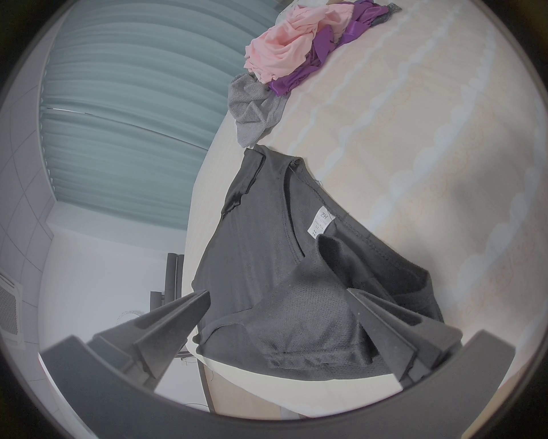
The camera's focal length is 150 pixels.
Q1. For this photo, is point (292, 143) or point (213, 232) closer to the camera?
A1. point (292, 143)

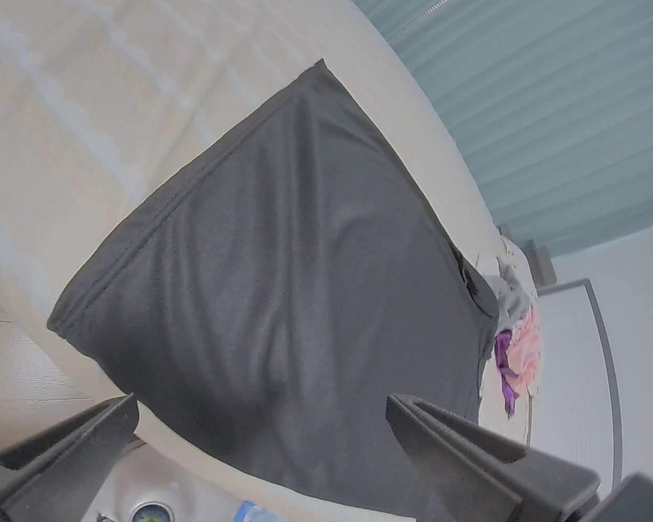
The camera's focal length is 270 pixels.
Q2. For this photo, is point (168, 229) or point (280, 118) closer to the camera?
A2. point (168, 229)

